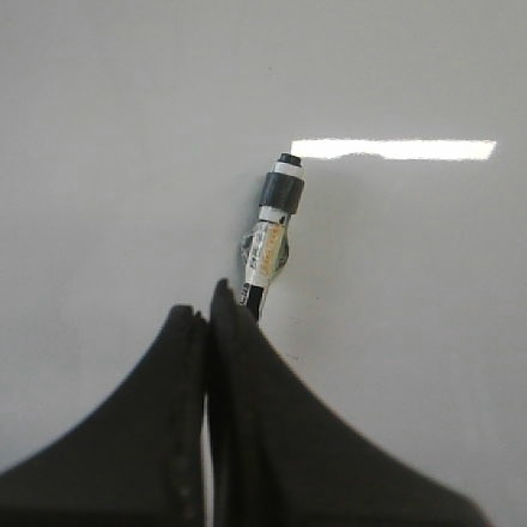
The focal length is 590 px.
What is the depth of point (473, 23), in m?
0.360
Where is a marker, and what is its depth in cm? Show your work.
Location: (284, 185)
Edges: (251, 231), (286, 239)
Size in the image = sqrt((286 - 251)^2 + (239 - 231)^2) = 36 px
True size: about 2.2 cm
Depth = focal length * true size / size in the image = 590 * 2.2 / 36 = 36.1 cm
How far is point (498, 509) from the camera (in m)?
0.369
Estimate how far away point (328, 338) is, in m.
0.373
